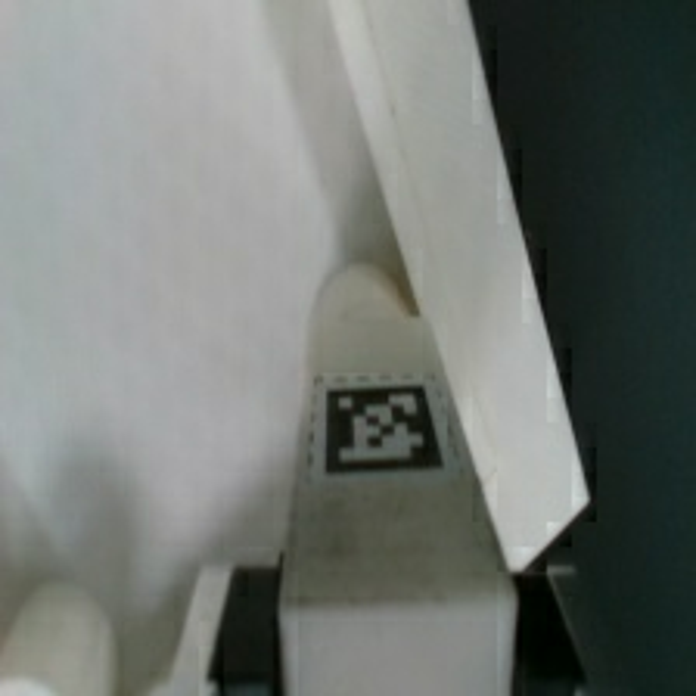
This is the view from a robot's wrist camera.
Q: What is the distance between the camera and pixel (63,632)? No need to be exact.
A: 149 mm.
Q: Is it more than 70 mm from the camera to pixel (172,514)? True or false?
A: True.
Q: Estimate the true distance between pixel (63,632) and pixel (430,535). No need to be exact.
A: 132 mm.
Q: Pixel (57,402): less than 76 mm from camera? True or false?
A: False.
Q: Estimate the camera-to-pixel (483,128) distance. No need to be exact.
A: 115 mm.
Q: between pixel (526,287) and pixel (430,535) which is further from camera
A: Pixel (526,287).
